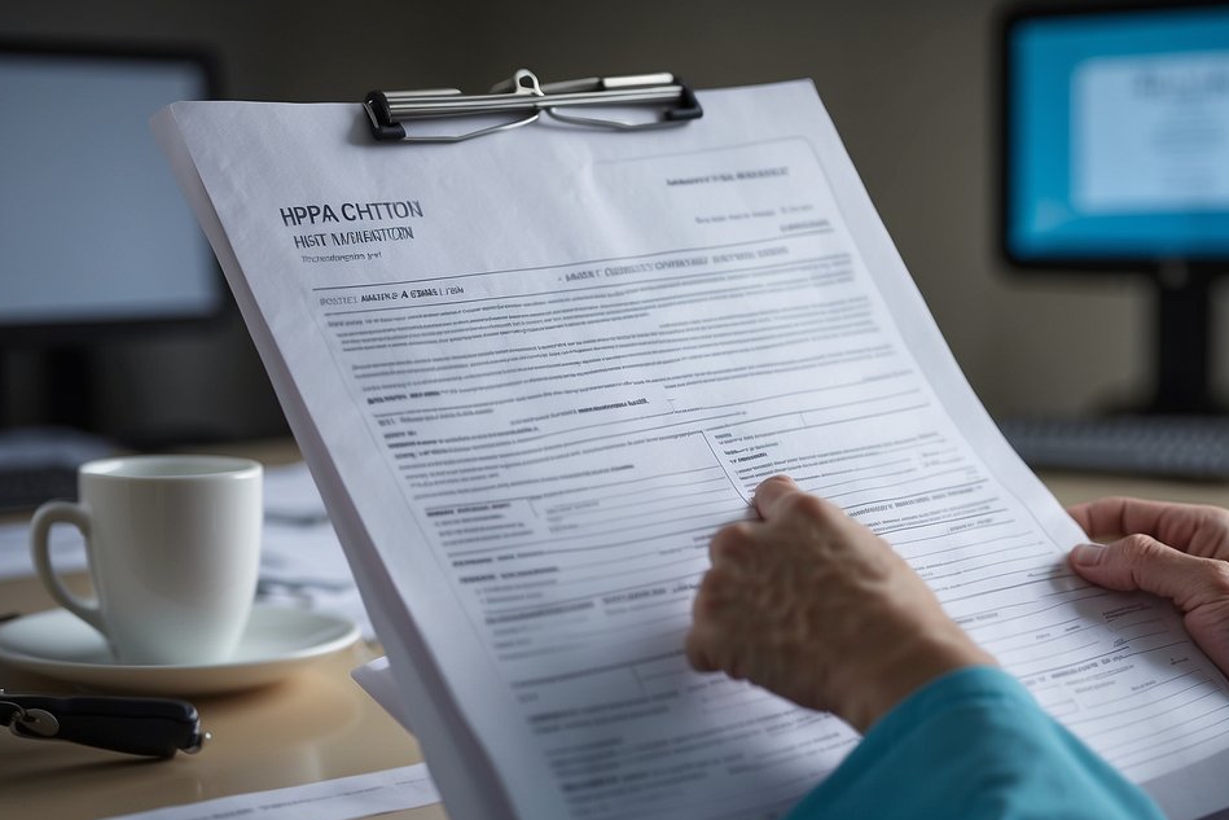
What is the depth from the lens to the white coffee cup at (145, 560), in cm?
75.2
